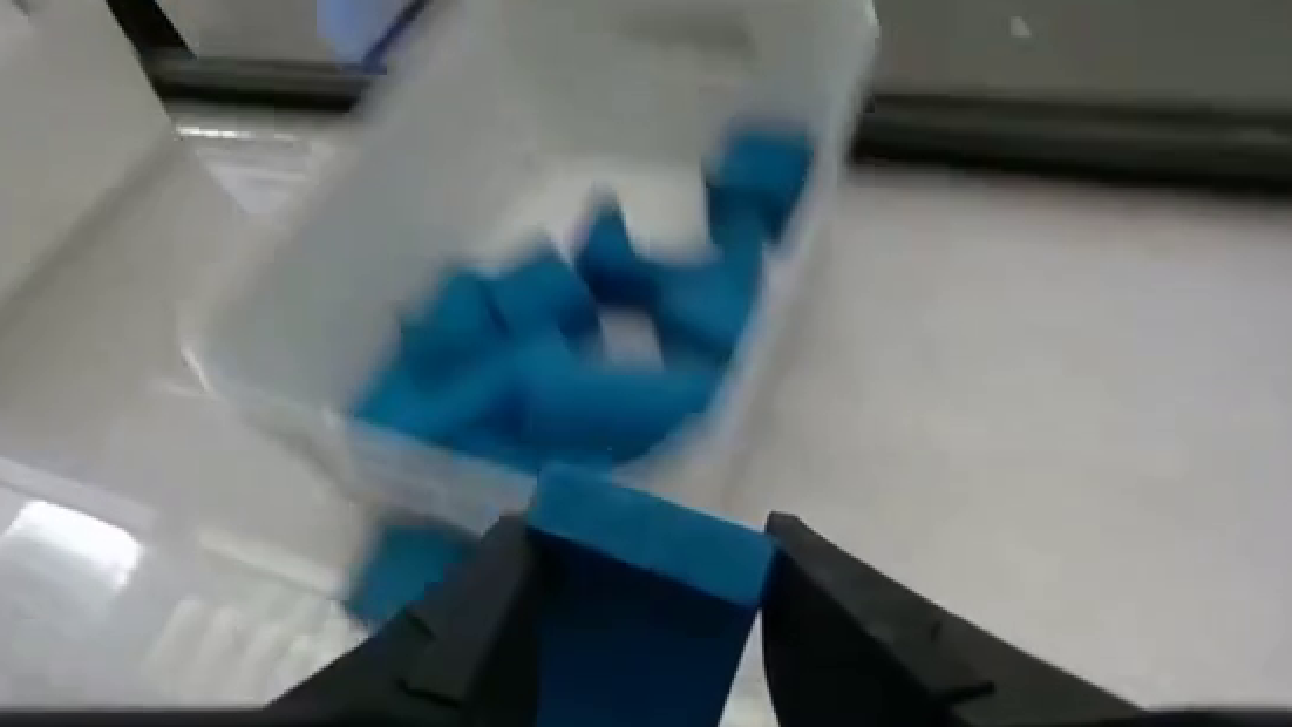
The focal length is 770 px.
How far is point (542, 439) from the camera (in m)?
0.225
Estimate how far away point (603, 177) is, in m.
0.325
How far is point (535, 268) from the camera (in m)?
0.260
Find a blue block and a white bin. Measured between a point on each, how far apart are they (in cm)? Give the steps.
Blue block: at (540, 294), depth ≈ 25.2 cm
White bin: at (556, 97), depth ≈ 30.9 cm
Offset in the image plane ≈ 9.0 cm
Depth offset = 30.9 - 25.2 = 5.7 cm
Total distance = √(offset in the image plane² + depth offset²) = √(9.0² + 5.7²) = 10.7 cm
